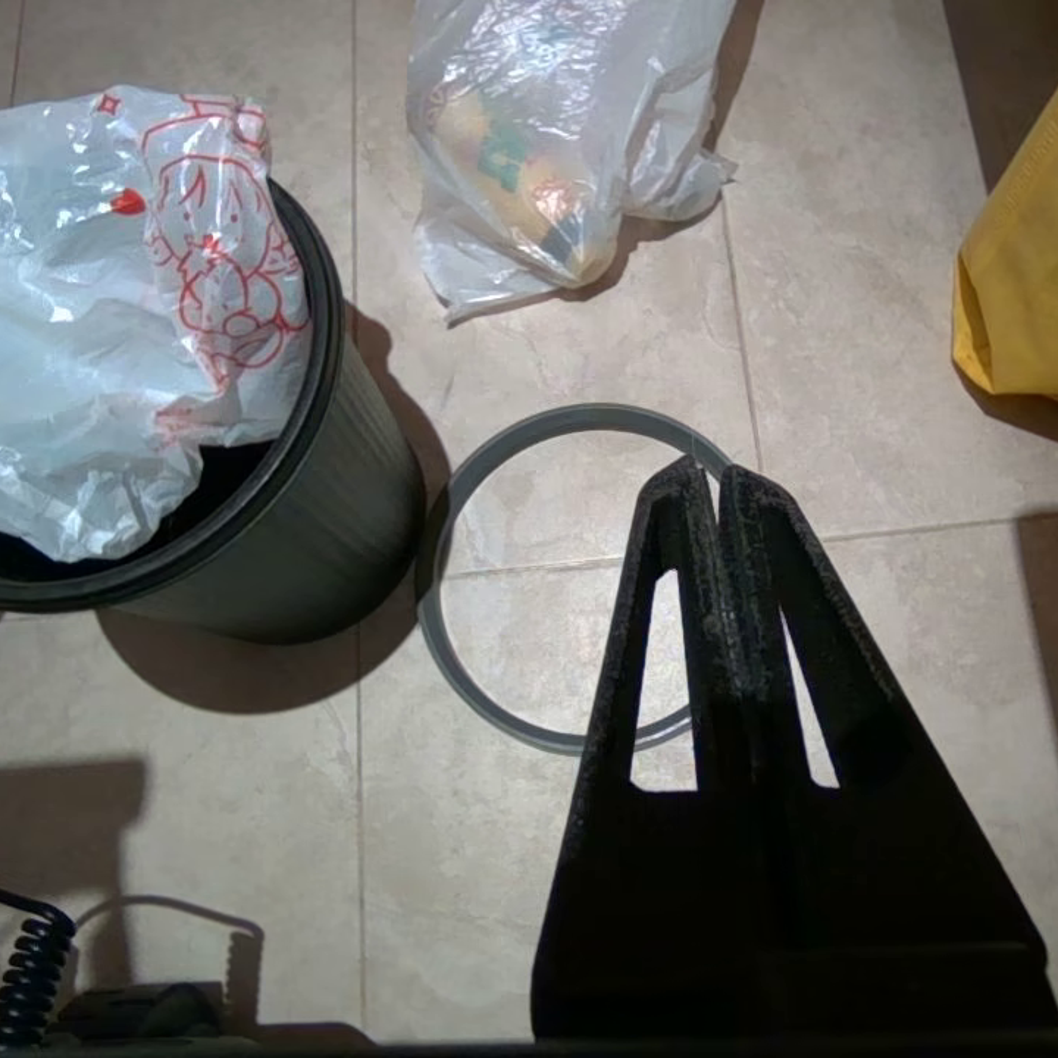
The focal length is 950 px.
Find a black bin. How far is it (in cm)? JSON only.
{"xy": [272, 560], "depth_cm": 50.0}
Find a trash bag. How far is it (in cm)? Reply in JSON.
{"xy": [560, 85], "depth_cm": 70.0}
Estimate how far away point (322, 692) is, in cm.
66.6
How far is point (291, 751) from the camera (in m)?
0.656
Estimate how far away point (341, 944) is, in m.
0.619
